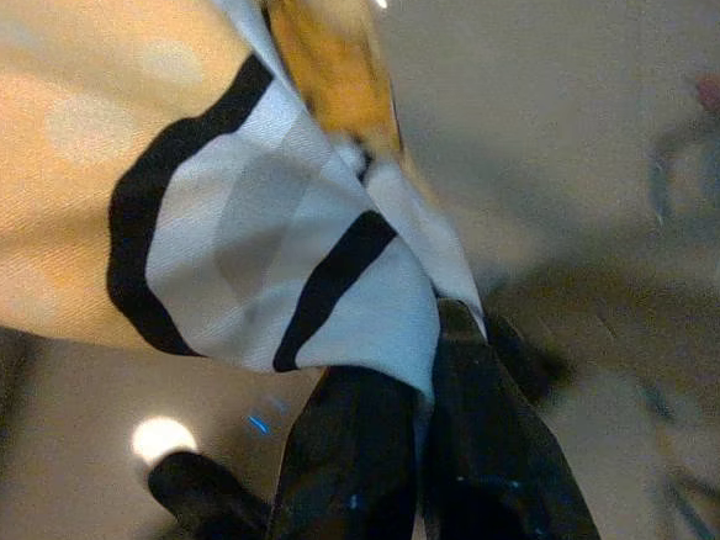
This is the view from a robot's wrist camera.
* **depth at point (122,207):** 3.1 inches
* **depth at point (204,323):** 3.2 inches
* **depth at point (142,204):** 3.1 inches
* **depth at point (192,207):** 3.1 inches
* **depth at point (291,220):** 3.2 inches
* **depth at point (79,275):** 3.2 inches
